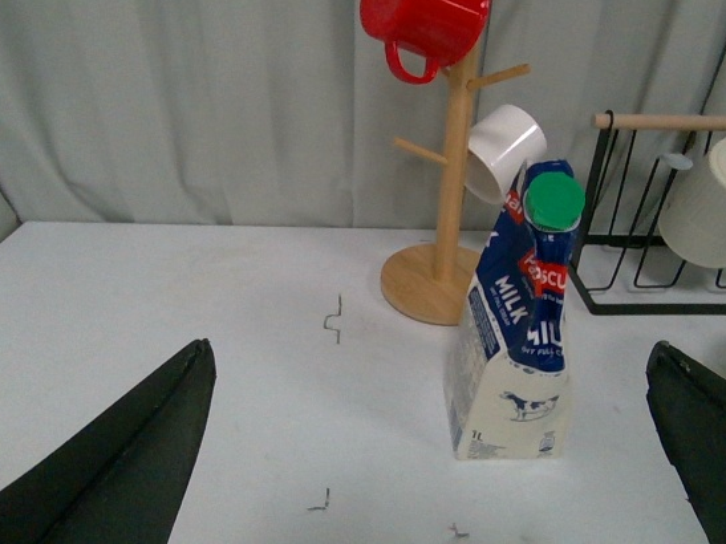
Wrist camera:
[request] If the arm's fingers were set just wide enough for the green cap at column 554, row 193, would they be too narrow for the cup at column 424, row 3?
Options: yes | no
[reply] yes
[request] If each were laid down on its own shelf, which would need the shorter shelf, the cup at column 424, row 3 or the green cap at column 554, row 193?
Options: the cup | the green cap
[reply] the green cap
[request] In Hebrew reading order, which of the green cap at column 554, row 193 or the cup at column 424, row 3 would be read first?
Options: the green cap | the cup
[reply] the green cap
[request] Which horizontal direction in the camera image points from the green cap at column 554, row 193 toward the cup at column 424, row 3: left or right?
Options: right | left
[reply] left
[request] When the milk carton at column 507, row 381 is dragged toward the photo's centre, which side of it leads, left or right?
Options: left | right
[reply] left
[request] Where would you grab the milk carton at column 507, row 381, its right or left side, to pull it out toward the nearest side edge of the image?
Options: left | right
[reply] right
